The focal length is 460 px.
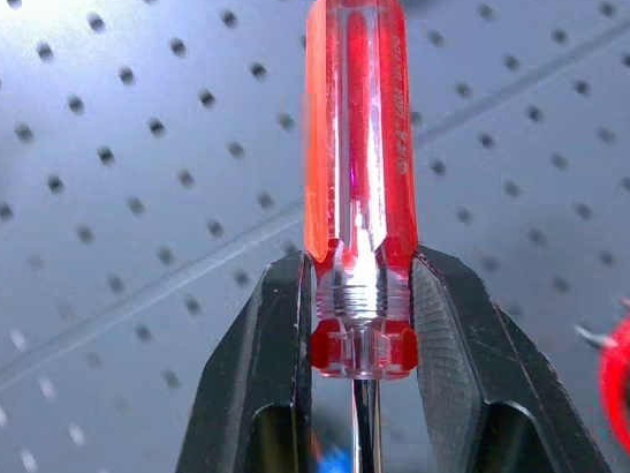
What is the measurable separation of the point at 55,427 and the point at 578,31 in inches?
12.96

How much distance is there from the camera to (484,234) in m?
0.221

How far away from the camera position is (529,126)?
0.221m

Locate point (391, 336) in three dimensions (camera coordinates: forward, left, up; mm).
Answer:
(92, -15, -20)

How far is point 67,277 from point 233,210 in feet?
0.292

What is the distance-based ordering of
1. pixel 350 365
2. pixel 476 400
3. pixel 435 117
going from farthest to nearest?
pixel 435 117 > pixel 350 365 > pixel 476 400

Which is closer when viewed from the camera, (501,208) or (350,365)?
(350,365)

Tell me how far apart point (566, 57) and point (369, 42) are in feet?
0.533

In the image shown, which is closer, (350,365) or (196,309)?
(350,365)

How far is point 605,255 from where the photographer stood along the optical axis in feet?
0.732

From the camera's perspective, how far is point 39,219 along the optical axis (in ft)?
0.723

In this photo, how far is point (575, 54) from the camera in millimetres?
220

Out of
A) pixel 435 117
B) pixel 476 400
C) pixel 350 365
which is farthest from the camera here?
pixel 435 117

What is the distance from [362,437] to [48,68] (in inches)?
8.71

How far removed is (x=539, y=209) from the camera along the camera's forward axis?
22.2cm

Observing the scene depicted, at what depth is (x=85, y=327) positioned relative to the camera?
22.5 centimetres

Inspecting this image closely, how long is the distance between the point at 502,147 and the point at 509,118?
0.048 feet

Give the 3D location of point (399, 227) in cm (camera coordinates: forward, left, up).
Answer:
(9.8, -1.8, 0.2)

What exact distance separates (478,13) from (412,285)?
7.04 inches

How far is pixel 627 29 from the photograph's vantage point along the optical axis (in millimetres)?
220

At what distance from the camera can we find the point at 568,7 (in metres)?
0.218

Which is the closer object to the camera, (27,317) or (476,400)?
(476,400)

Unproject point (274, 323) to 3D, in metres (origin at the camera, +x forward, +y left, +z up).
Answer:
(0.073, 0.007, -0.014)
